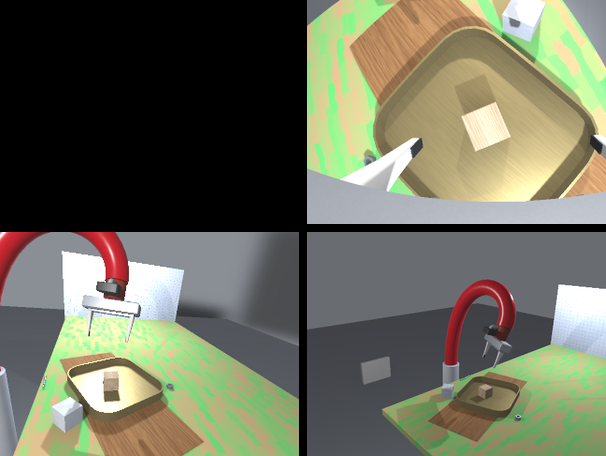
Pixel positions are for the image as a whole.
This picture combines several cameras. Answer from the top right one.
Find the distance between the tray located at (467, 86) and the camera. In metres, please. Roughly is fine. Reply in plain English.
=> The tray located at (467, 86) lies at roughly 0.28 m from the camera.
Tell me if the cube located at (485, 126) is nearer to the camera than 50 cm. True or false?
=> True
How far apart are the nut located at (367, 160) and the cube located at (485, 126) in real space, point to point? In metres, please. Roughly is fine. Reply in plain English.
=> Straight-line distance, the nut located at (367, 160) to the cube located at (485, 126): 0.20 m.
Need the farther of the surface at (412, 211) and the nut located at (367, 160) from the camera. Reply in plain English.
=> Checking the surface at (412, 211) against the nut located at (367, 160), the farther from the camera turns out to be the nut located at (367, 160).
